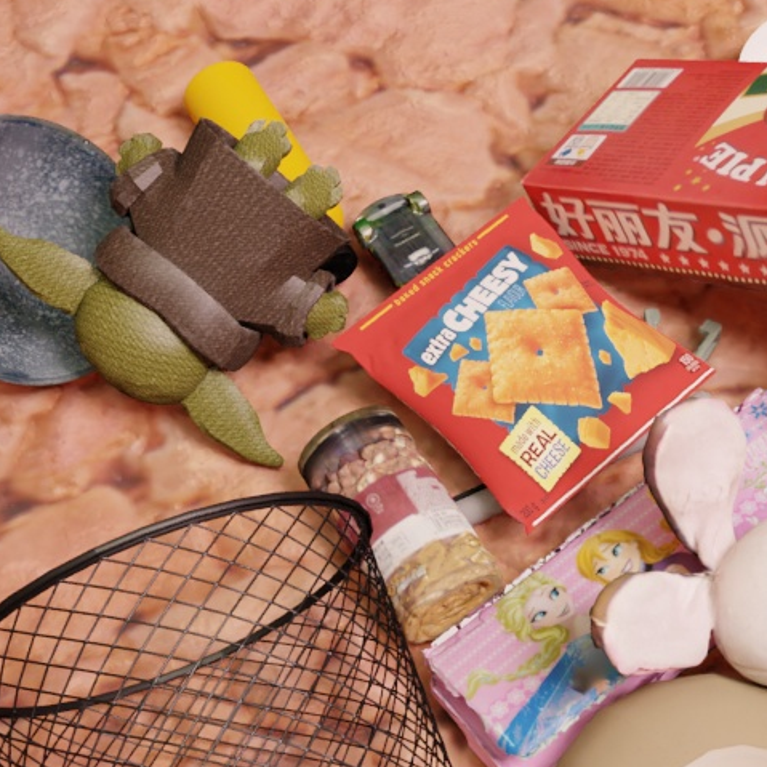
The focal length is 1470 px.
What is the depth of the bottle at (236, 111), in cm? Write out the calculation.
Endpoints: (183, 95), (346, 214)
True span: about 11.0 cm
Span in pixels = sqrt((346 - 183)^2 + (214 - 95)^2) = 202 px
Depth = focal length * true span / span in pixels = 1470 * 11.0 / 202 = 80.0 cm
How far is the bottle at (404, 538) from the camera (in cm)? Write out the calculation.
Endpoints: (331, 421), (462, 619)
True span: about 11.4 cm
Span in pixels = sqrt((462 - 331)^2 + (619 - 421)^2) = 237 px
Depth = focal length * true span / span in pixels = 1470 * 11.4 / 237 = 70.7 cm
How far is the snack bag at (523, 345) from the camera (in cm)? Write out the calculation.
Endpoints: (428, 265), (625, 454)
True span: about 13.7 cm
Span in pixels = sqrt((625 - 428)^2 + (454 - 265)^2) = 273 px
Depth = focal length * true span / span in pixels = 1470 * 13.7 / 273 = 73.8 cm
